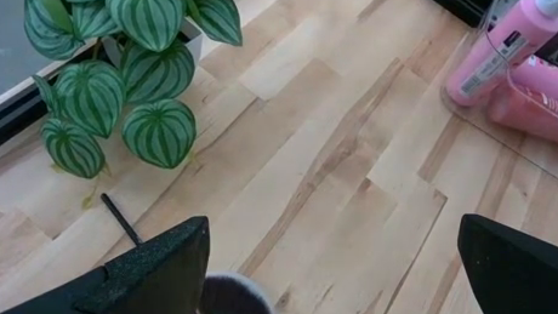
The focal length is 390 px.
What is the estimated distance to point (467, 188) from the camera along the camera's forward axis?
1.416 ft

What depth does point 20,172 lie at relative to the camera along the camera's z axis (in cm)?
34.3

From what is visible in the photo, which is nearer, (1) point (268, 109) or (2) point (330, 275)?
(2) point (330, 275)

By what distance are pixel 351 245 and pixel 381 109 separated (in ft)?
0.56

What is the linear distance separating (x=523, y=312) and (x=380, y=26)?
496 millimetres

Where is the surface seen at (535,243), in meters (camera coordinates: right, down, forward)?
(0.056, 0.019, 0.082)

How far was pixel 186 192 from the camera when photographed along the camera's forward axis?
0.36m

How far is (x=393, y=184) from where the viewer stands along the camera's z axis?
16.30 inches

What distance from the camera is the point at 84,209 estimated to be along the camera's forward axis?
1.115 ft

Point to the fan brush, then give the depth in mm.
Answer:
(226,307), 318 mm

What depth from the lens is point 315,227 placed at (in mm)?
375

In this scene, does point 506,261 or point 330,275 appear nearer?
point 506,261

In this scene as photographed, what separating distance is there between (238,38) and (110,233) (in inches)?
7.62

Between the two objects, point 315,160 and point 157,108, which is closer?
point 157,108

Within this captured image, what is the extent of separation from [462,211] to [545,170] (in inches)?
5.74

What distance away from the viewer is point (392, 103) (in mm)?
464

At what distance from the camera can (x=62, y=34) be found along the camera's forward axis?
0.32 meters

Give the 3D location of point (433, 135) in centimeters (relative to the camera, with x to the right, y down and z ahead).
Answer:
(18.3, -2.6, 45.6)
